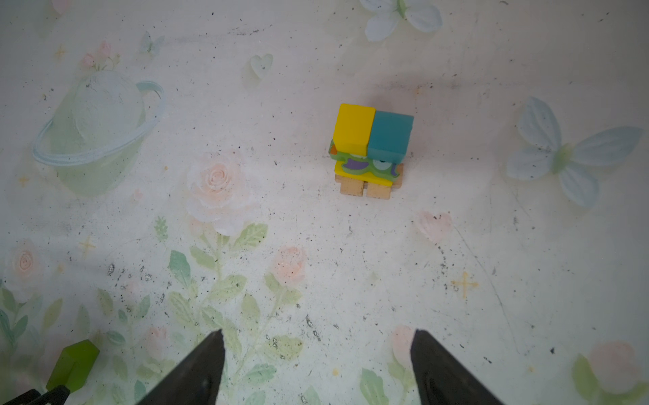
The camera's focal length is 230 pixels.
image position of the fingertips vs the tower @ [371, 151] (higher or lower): lower
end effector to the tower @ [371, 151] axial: 13 centimetres
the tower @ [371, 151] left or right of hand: right
